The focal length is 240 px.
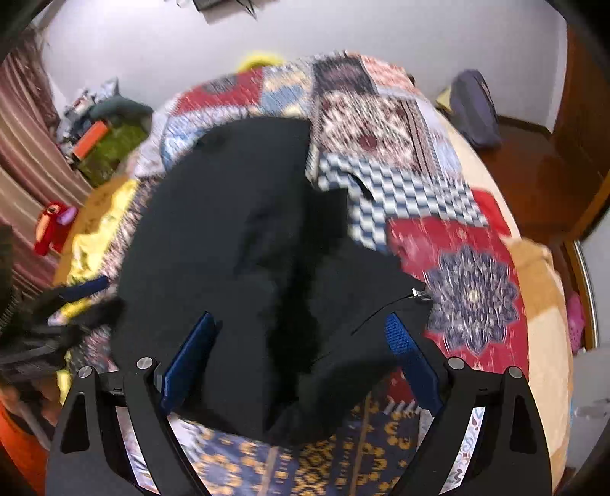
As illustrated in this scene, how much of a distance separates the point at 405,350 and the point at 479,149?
134.4 centimetres

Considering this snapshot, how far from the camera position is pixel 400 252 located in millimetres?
243

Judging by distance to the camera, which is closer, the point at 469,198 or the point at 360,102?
the point at 469,198

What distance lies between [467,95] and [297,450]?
146.1cm

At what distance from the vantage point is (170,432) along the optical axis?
0.142 ft

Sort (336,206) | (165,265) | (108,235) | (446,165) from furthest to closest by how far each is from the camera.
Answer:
(108,235) → (446,165) → (336,206) → (165,265)

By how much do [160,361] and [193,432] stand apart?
0.145m

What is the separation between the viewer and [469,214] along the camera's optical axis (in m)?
0.250

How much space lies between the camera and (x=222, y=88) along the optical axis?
1.666ft

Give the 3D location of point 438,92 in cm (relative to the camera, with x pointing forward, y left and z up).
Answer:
(96.9, -84.0, 95.2)

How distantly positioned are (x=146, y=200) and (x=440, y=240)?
0.613m

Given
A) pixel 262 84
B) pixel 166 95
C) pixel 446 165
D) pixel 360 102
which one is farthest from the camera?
pixel 166 95

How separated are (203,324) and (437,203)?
0.947 ft

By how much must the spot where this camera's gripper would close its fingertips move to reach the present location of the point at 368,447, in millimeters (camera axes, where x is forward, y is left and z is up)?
(12, -58, -128)

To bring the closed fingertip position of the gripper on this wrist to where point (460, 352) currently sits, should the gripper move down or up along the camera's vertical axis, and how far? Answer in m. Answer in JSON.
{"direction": "down", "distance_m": 0.057}

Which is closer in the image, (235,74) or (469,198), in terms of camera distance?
(469,198)

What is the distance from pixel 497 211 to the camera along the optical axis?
26.2 centimetres

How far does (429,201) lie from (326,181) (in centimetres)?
13.7

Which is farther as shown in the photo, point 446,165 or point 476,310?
point 446,165

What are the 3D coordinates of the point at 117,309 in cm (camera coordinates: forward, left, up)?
(12.8, 12.7, -4.0)

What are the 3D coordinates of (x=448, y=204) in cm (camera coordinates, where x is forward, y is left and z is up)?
(26.0, -20.0, 6.3)

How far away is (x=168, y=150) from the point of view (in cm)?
46.8

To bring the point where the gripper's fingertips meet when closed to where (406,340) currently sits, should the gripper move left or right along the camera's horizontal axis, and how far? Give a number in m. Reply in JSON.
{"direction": "right", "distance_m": 0.045}

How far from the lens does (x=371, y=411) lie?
0.162 metres

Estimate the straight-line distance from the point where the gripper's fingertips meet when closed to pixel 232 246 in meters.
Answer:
0.056

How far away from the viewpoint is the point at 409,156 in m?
0.339

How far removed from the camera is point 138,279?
137mm
